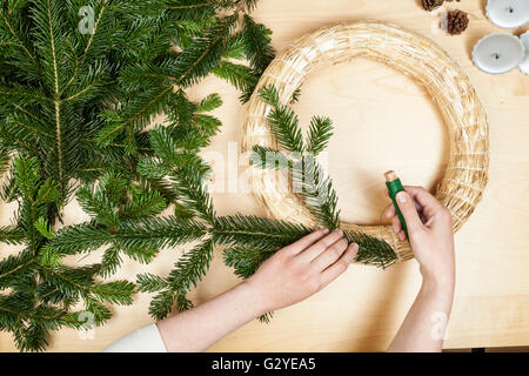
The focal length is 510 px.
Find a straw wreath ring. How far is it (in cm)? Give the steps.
Location: (406, 61)
Edge pixels: (255, 94), (488, 134)
Apparent span = sqrt((488 - 255)**2 + (134 - 94)**2) = 236 px
True span ~ 36.0 cm
Depth = focal length * true span / apparent span = 510 * 36.0 / 236 = 77.8 cm
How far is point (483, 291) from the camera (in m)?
0.847
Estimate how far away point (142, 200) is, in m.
0.740
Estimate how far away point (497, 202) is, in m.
0.849
